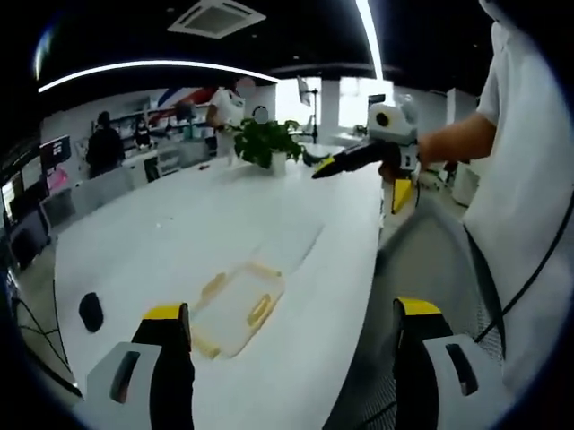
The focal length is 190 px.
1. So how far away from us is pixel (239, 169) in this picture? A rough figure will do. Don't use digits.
one hundred three centimetres
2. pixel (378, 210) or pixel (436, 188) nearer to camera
pixel (378, 210)
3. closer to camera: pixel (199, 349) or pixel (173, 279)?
pixel (199, 349)
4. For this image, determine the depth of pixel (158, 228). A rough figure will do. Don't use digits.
forty-eight centimetres
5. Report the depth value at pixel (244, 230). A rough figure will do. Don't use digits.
forty-nine centimetres
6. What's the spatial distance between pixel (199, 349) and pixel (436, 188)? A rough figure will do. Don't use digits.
four hundred sixty-four centimetres
